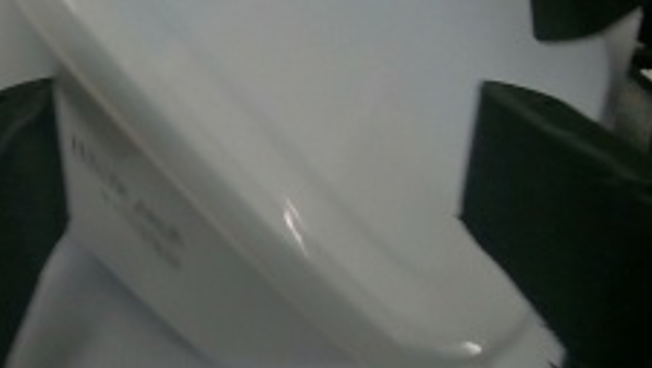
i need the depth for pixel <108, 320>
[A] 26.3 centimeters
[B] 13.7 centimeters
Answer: B
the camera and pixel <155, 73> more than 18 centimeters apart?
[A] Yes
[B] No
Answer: B
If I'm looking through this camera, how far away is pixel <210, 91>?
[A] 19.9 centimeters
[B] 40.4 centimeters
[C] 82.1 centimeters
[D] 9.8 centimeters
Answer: D
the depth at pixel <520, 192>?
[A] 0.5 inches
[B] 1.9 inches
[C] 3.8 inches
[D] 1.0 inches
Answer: C
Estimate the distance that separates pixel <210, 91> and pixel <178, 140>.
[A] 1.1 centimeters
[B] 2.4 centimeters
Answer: A
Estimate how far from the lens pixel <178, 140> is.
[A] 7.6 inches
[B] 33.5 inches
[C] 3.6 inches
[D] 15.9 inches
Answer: C
